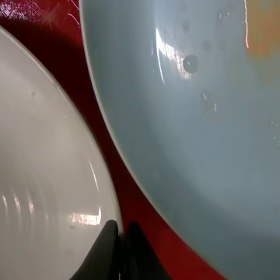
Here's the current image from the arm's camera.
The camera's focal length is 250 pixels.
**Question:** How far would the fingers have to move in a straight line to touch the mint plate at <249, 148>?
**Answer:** About 2.1 inches straight-line.

